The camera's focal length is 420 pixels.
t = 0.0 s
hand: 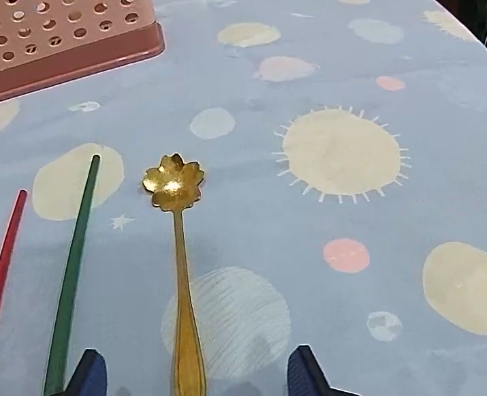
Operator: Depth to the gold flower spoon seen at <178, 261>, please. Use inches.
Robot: 6.8
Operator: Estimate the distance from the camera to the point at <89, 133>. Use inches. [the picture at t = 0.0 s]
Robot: 9.3
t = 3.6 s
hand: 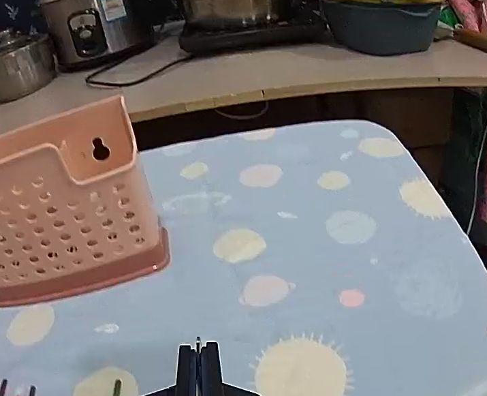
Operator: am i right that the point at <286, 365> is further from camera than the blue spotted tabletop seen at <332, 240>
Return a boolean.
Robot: False
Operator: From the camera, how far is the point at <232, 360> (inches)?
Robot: 10.9
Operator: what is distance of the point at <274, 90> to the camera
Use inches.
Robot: 23.9
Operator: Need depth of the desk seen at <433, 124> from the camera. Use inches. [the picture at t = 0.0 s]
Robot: 8.9
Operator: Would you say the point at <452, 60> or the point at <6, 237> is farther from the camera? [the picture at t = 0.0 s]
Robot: point at <452, 60>
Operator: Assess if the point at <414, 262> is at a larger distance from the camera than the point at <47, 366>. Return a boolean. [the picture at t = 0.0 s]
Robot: True
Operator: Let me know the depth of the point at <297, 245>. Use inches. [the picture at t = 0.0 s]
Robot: 6.9
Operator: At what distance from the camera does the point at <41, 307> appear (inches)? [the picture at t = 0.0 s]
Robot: 6.3
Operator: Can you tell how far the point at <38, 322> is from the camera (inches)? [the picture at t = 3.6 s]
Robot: 13.0
